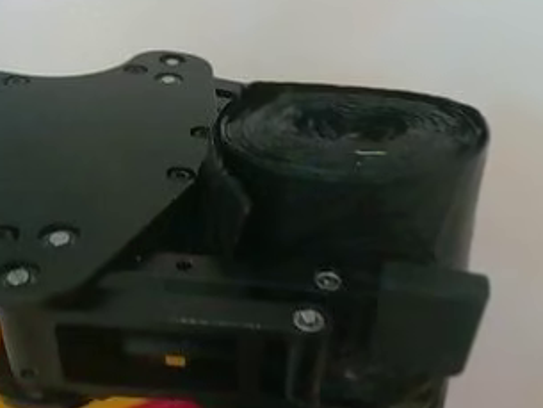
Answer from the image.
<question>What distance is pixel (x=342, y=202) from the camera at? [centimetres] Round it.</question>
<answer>Pixel (x=342, y=202) sits about 13 centimetres away.</answer>
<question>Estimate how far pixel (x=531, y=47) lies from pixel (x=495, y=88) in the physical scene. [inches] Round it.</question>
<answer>Around 1 inch, point to point.</answer>
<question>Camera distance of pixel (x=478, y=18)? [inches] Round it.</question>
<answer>The depth is 12 inches.</answer>
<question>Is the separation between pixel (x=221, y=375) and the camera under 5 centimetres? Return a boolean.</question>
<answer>False</answer>
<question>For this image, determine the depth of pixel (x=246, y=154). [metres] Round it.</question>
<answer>Approximately 0.14 metres.</answer>
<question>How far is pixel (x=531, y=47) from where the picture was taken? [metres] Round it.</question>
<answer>Roughly 0.28 metres.</answer>
